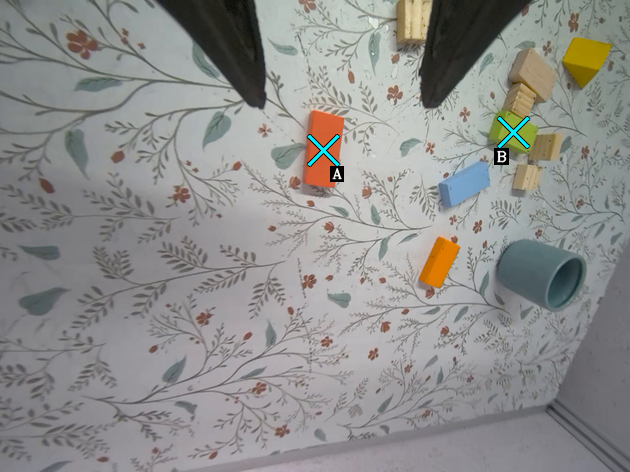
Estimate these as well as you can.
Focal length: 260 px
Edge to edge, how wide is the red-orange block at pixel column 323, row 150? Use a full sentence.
The span of the red-orange block at pixel column 323, row 150 from edge to edge is 31 mm.

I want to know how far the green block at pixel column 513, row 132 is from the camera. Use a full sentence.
The depth at the green block at pixel column 513, row 132 is 313 mm.

